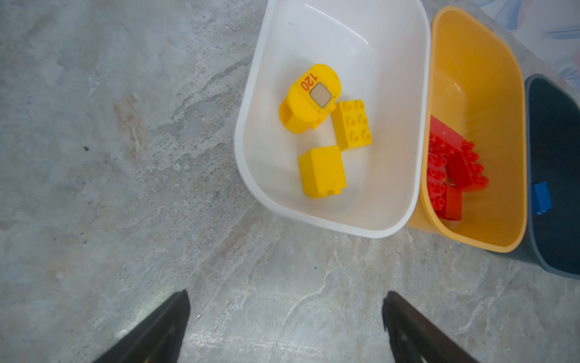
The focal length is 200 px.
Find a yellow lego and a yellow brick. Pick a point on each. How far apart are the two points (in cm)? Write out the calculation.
Yellow lego: at (321, 161), depth ≈ 18.8 cm
Yellow brick: at (349, 116), depth ≈ 21.8 cm
Offset across the image ≈ 6.0 cm
Depth offset = 21.8 - 18.8 = 3.0 cm
Total distance = √(offset across the image² + depth offset²) = √(6.0² + 3.0²) = 6.7 cm
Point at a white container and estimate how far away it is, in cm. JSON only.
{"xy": [369, 38], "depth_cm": 25.2}
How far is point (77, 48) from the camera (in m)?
0.165
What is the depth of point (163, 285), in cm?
16.7
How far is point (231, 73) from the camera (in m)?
0.204
